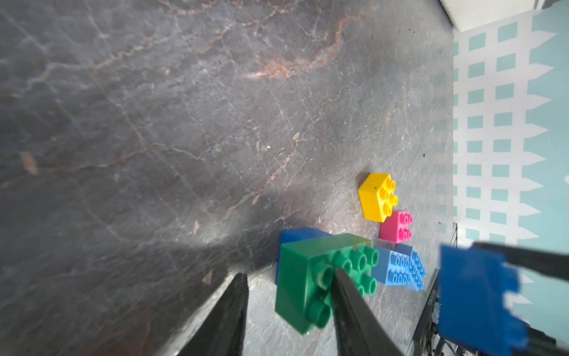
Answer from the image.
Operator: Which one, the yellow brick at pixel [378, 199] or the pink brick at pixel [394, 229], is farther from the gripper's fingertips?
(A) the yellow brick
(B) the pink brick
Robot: B
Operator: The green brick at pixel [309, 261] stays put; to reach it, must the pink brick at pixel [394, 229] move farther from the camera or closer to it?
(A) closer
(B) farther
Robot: A
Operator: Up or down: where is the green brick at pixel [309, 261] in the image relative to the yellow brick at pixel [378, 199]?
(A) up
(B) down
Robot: B
